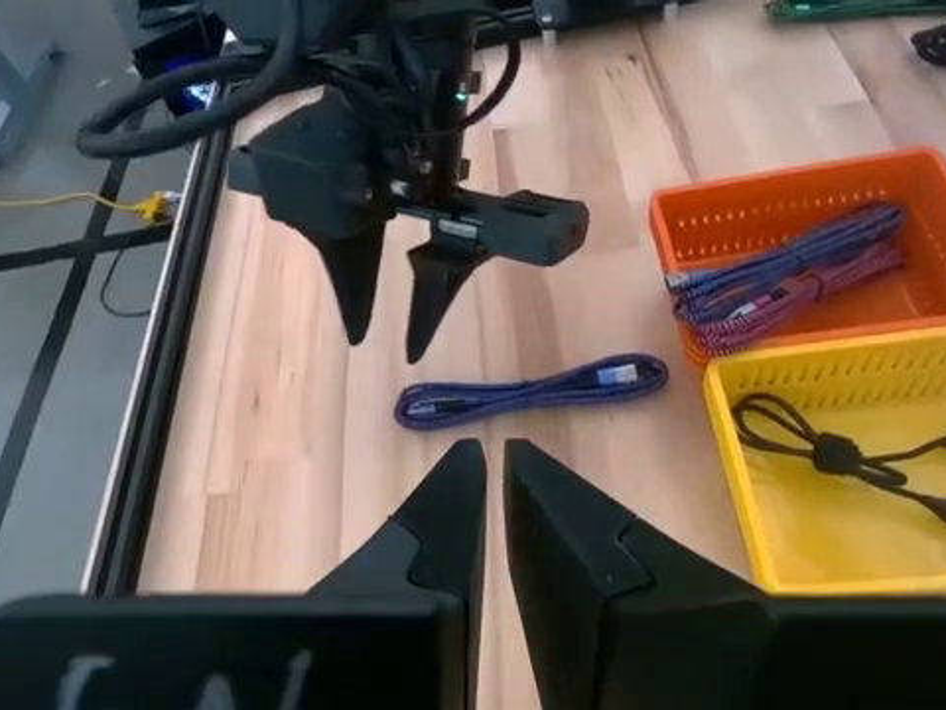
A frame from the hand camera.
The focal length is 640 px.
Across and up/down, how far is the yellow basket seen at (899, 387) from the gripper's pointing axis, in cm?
To center the yellow basket seen at (899, 387) on the tool axis, the gripper moves 22.3 cm right and 6.7 cm down.
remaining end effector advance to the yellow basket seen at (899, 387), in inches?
7.9 in ahead.
